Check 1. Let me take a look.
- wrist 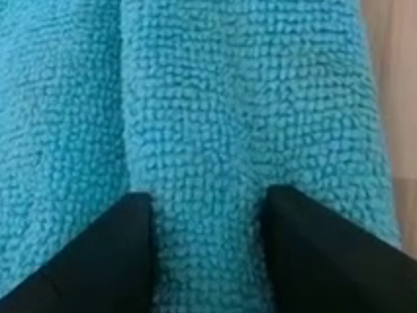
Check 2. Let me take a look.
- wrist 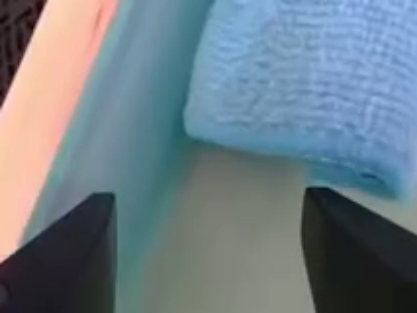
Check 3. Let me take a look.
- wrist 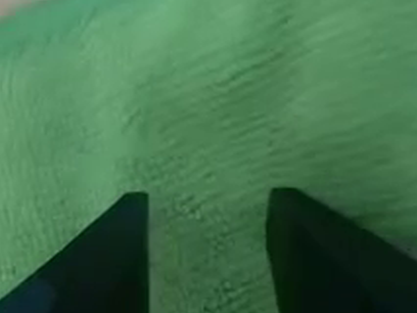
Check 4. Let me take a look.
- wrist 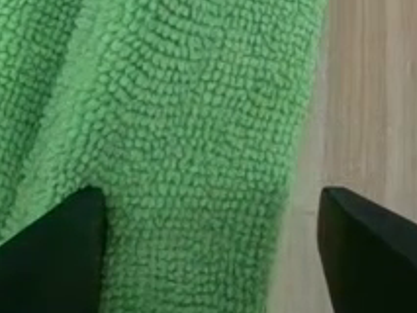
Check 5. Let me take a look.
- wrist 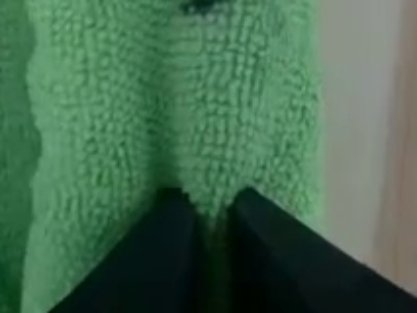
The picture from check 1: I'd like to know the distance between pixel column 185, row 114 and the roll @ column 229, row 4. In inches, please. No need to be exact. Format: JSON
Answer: {"value_in": 1}
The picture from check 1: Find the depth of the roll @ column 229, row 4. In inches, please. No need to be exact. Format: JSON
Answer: {"value_in": 5}
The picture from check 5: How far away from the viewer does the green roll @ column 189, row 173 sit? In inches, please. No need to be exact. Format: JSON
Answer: {"value_in": 4}
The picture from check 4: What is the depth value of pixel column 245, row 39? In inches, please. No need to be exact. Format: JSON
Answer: {"value_in": 5}
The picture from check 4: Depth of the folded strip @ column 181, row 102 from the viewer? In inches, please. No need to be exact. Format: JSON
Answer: {"value_in": 4}
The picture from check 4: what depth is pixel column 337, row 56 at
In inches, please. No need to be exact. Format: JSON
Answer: {"value_in": 6}
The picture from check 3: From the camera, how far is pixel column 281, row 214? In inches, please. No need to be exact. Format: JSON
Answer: {"value_in": 4}
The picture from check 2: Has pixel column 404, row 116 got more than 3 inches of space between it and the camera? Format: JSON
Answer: {"value": true}
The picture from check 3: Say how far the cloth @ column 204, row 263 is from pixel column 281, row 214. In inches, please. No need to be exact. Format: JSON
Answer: {"value_in": 1}
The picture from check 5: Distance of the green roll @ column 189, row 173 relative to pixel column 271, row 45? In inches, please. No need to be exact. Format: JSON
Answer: {"value_in": 1}
